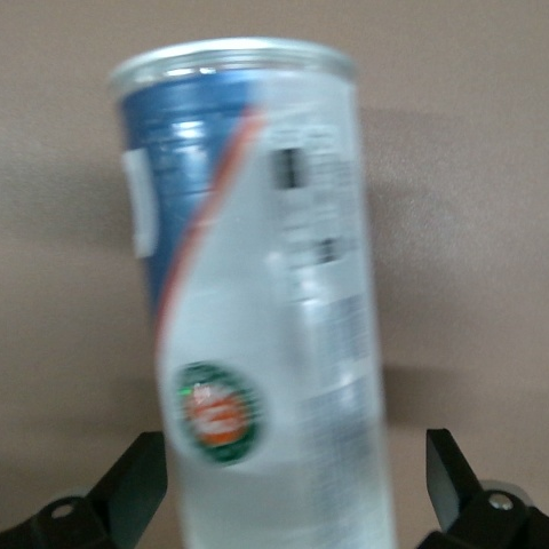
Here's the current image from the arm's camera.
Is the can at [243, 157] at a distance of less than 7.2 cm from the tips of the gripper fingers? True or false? False.
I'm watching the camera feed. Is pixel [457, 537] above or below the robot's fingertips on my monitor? Below.
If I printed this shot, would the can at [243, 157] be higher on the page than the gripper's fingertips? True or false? True.
